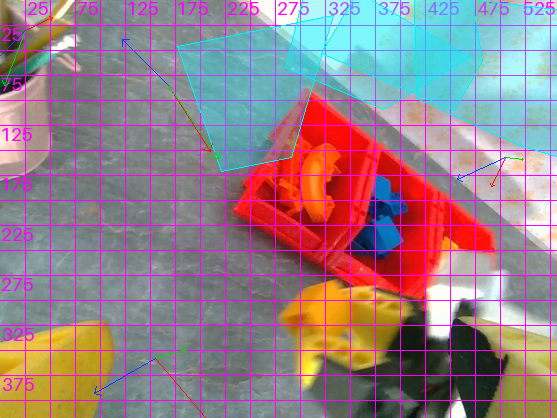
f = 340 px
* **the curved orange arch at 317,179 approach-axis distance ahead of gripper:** 0.31 meters
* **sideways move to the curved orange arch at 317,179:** right by 0.04 meters
